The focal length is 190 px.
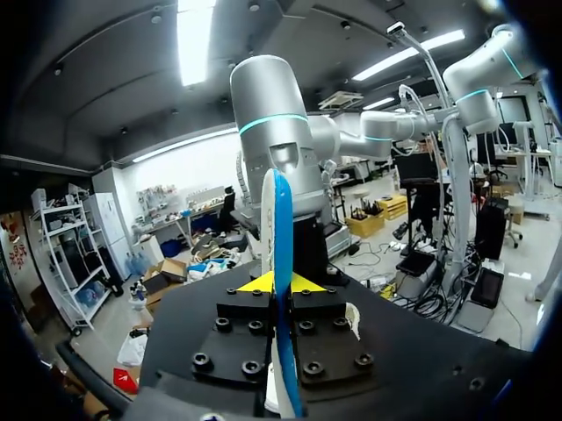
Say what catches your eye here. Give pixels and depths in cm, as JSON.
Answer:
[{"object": "insole", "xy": [281, 219], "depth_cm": 9.7}]

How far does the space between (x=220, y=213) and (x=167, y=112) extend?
2842mm

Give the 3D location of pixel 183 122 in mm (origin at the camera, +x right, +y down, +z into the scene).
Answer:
(-2434, -2059, 3785)

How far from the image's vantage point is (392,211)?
98.58 inches

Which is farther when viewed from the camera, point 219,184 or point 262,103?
point 219,184

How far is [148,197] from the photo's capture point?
12.832 feet

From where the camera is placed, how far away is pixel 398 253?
1.681 metres

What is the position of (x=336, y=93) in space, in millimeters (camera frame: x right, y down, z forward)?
(1385, -2886, 4000)

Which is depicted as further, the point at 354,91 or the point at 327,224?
the point at 354,91

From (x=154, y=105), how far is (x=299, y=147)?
439.5 cm

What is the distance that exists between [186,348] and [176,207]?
4.617 m

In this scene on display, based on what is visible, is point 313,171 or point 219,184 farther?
point 219,184

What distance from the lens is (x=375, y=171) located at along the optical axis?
597.9 centimetres

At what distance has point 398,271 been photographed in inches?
39.18

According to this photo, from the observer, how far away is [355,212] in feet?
8.251

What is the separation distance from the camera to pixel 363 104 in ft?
16.246

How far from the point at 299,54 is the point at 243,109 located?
389.2 cm

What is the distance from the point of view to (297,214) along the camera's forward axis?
0.210 meters
